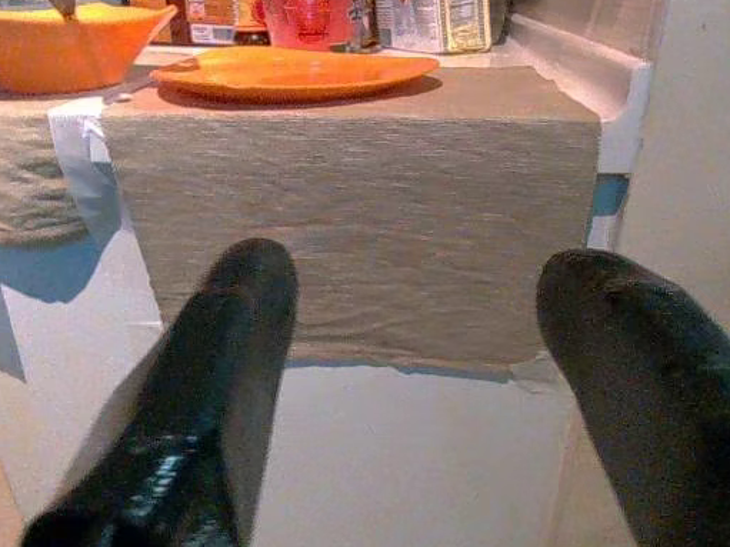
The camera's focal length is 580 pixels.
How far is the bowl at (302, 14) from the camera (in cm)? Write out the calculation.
True size ~ 11.4 cm
Edges: (265, 14), (365, 14)
Apparent size = 365 - 265 = 100 px
Distance = focal length * true size / apparent size = 580 * 11.4 / 100 = 66.1 cm
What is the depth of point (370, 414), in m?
0.497
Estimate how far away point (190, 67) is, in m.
0.502
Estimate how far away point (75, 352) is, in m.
0.504
